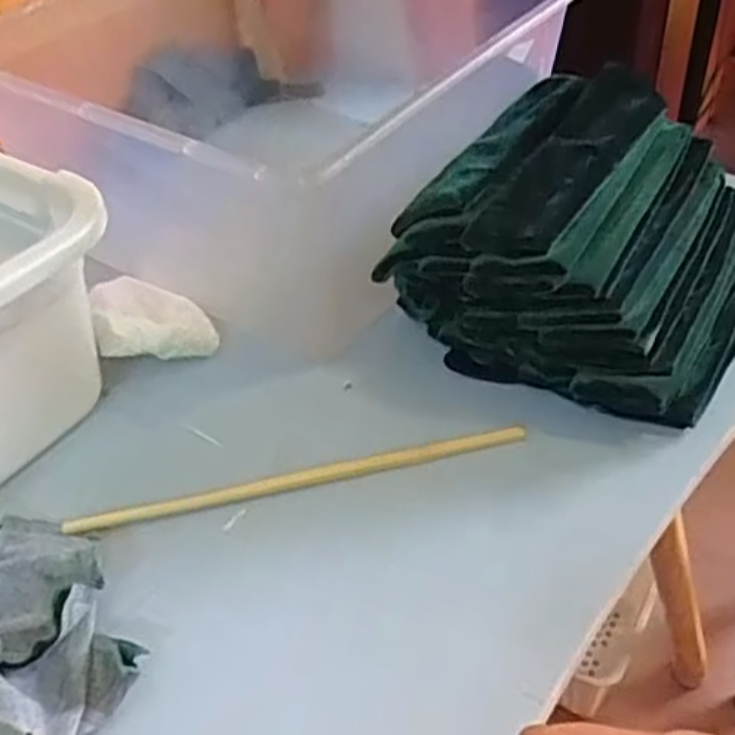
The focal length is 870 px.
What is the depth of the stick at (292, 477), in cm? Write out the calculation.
Edges: (61, 530), (526, 433)
Physical size ≈ 23.9 cm
Size in pixels = √((526 - 61)² + (530 - 433)²) = 475 px
Depth = focal length × physical size / size in pixels = 870 × 23.9 / 475 = 43.8 cm
